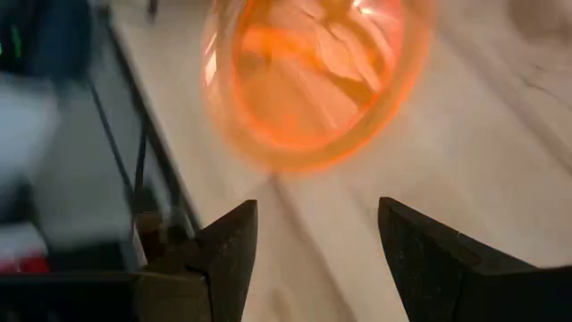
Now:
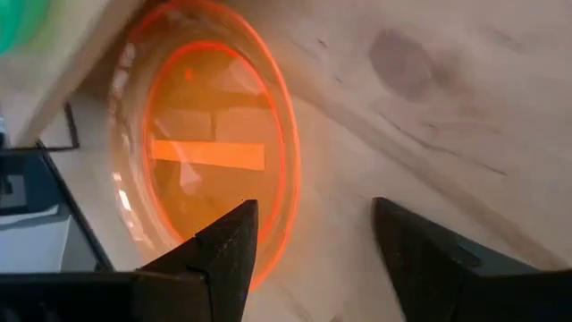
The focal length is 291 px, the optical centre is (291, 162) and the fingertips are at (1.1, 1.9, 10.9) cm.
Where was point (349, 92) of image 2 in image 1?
[477, 25]
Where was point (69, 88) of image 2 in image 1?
out of view
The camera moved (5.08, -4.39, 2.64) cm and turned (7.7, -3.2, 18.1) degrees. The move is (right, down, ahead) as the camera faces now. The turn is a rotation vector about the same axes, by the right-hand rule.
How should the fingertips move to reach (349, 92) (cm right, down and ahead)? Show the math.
Same point in image 1: (477, 25)
Lens distortion: small
Corrected for the turn = (477, 25) rotated by (-7.7, 3.2, -18.1) degrees = (443, 15)
Disparity in x = 443 - 349 = 94 px
Pixels from centre = 443 - 291 = 152 px
Depth = (focal length * move right - pixels from centre * move ahead) / disparity = (291 * 5.08 - 152 * 2.64) / 94 = (1478.28 - 401.28) / 94 = 1077 / 94 = 11.5 cm
Right of the camera = (x - centre x) * depth / focal length = (349 - 291) * 11.5 / 291 = 2.3 cm
Down from the camera = (y - centre y) * depth / focal length = (92 - 162) * 11.5 / 291 = -2.8 cm
Offset = (right, down, depth) - fingertips = (2.3, -2.8, 11.5) - (1.1, 1.9, 10.9) = (1.2, -4.7, 0.6) cm
Between the fingers? no
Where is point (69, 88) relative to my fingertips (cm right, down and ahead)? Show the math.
Same point in image 1: out of view, so can't triangulate
Estimated depth ~ 16.9 cm
Right of the camera ~ -13.1 cm
Down from the camera ~ -4.3 cm
Offset = (right, down, depth) - fingertips = (-13.1, -4.3, 16.9) - (1.1, 1.9, 10.9) = (-14.2, -6.2, 6.0) cm
Between the fingers? no
